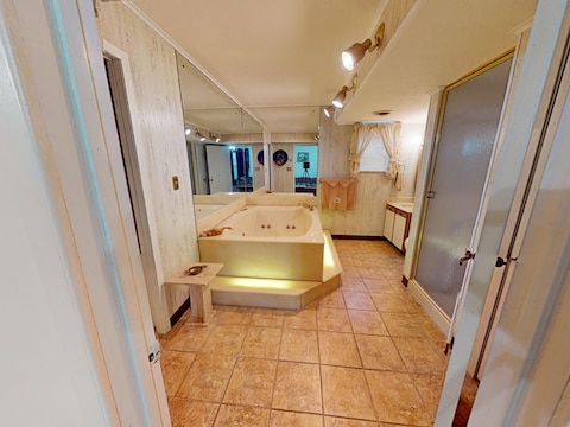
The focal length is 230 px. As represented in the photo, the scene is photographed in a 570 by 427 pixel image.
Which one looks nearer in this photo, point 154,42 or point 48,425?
point 48,425

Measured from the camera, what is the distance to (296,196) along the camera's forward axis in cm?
419

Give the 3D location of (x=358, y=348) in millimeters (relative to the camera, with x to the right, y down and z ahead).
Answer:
(570, 1056, 1764)

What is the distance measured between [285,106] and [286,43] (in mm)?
1835

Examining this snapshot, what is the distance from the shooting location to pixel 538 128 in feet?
3.19

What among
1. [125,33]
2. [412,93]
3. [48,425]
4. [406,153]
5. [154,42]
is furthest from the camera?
[406,153]

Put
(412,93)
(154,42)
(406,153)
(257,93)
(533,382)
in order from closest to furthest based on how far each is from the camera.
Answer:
1. (533,382)
2. (154,42)
3. (412,93)
4. (257,93)
5. (406,153)

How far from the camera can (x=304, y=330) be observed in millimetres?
1951

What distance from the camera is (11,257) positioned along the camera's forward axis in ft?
1.37

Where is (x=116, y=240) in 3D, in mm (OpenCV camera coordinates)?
(-371, 59, 499)

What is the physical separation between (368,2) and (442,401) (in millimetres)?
2200

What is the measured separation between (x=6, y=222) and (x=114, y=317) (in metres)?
0.27

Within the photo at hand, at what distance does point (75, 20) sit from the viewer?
1.31 feet

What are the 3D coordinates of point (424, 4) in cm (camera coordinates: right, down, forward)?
(61, -92, 99)

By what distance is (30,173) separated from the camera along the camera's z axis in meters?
0.36

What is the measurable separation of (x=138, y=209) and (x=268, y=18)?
1683 millimetres

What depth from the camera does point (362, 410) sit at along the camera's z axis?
1320 mm

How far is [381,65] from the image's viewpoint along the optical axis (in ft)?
5.27

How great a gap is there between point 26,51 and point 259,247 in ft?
7.16

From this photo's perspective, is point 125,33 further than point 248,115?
No

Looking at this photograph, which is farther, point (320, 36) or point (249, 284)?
point (249, 284)

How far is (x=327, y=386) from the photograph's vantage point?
1.47 meters

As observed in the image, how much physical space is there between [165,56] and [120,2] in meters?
0.47
